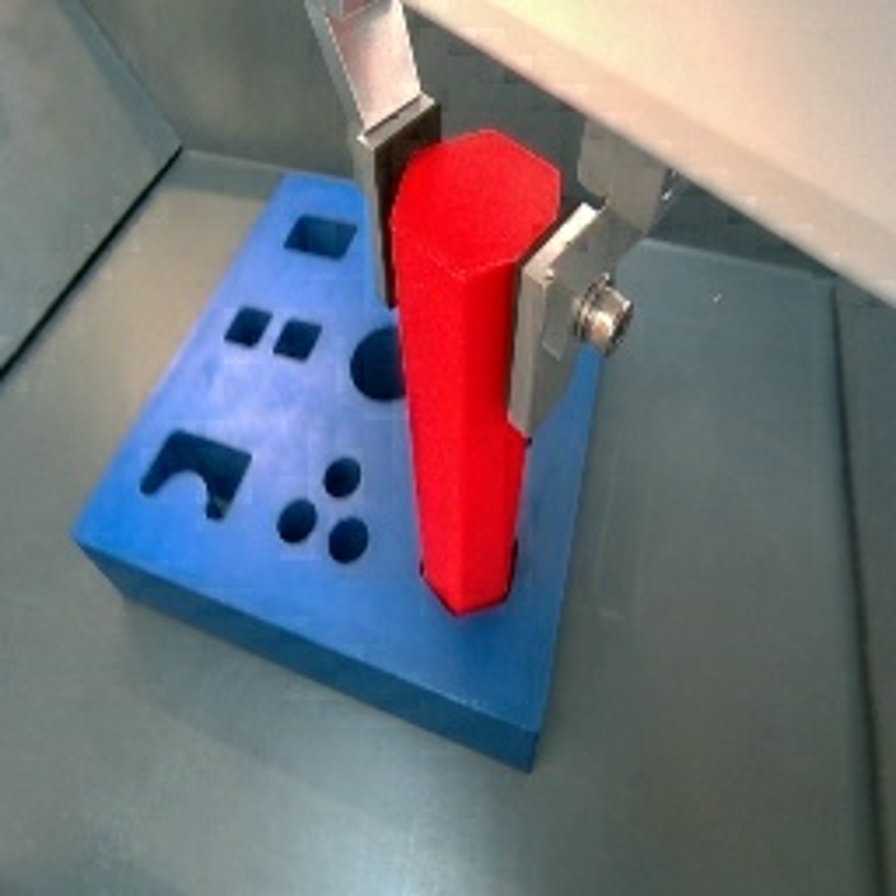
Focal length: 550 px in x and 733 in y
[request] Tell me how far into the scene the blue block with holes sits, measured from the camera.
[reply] The depth is 253 mm.
